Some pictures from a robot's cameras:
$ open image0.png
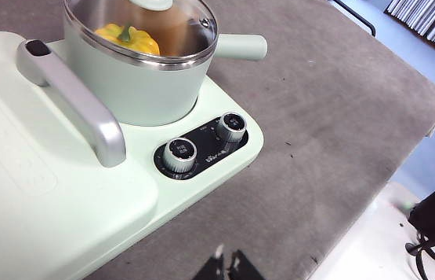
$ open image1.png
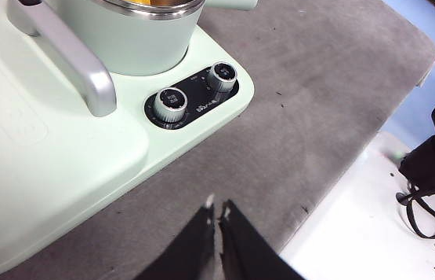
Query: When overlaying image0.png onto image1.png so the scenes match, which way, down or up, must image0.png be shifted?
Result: up
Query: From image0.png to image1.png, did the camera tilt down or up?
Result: down
